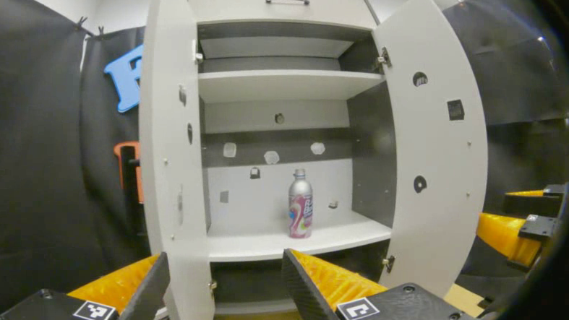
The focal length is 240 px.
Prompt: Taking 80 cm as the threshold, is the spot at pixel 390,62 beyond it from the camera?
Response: No.

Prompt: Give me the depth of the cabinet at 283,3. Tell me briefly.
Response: About 44.1 cm.

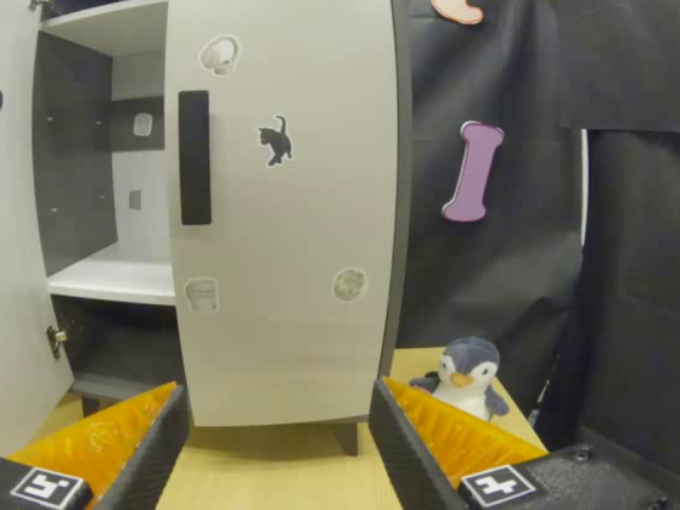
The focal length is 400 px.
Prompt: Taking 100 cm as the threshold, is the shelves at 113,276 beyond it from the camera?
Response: No.

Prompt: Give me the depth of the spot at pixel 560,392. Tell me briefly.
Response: About 104.1 cm.

